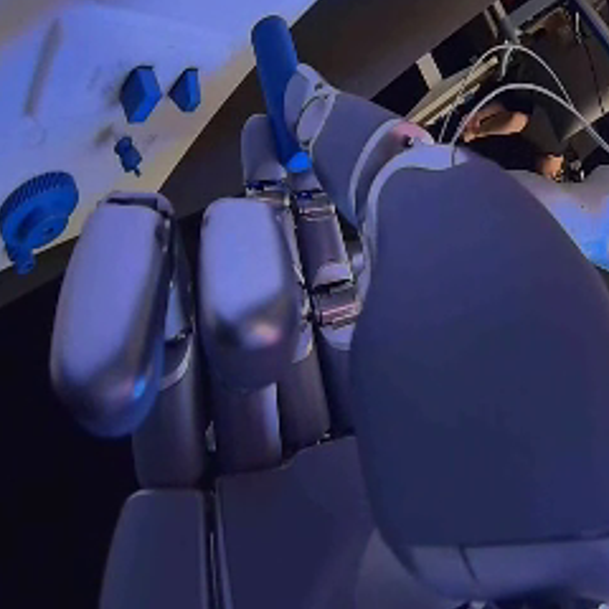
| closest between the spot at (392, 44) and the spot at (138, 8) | the spot at (138, 8) |
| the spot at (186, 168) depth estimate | 38.0cm |
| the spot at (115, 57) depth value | 15.0cm |
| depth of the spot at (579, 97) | 96.7cm |
